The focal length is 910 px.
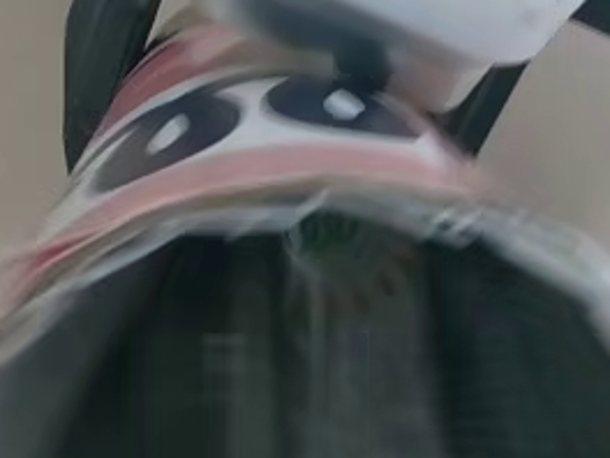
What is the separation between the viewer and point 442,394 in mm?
70

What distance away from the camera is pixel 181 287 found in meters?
0.070

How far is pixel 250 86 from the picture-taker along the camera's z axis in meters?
0.099

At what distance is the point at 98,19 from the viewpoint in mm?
166

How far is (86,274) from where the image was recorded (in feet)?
0.217

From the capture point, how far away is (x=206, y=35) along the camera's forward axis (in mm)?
119

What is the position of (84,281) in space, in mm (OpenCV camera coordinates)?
(-16, 4, 67)

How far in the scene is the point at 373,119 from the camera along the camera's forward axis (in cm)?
9.2

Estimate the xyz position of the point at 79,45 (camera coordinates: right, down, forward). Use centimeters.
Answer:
(-4.3, -3.5, 17.0)

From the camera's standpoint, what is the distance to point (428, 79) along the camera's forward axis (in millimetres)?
112

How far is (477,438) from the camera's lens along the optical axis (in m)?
0.067

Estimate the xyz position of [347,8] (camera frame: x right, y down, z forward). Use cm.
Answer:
(0.5, -2.5, 10.2)
